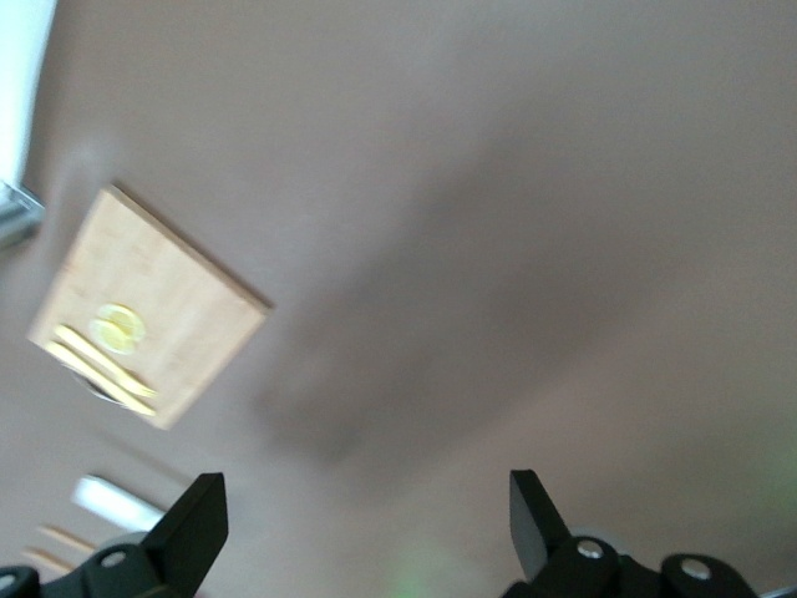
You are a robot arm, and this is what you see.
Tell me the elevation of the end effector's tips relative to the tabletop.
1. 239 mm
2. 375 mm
2.

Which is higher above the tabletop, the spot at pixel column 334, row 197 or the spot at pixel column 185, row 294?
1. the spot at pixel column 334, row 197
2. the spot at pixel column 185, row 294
2.

